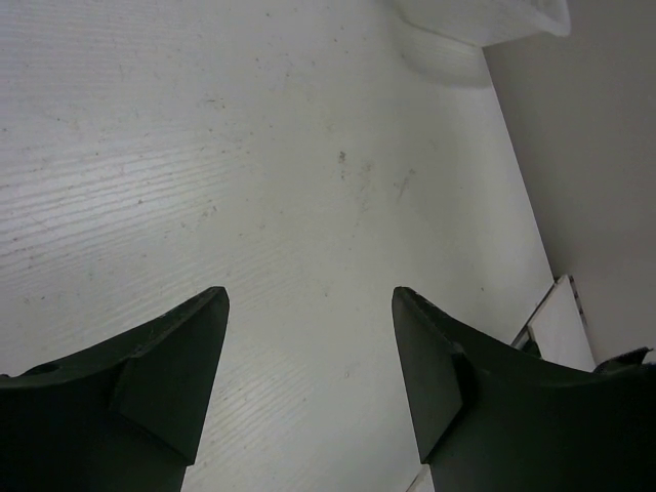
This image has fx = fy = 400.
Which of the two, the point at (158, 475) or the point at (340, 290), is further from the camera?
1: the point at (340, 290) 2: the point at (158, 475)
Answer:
1
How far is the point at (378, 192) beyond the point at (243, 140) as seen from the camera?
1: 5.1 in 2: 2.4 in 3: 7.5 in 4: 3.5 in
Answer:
4
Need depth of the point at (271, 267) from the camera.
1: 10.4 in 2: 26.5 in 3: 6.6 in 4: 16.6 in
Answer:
1
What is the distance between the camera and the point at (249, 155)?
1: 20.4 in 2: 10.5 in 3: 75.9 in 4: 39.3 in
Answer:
2
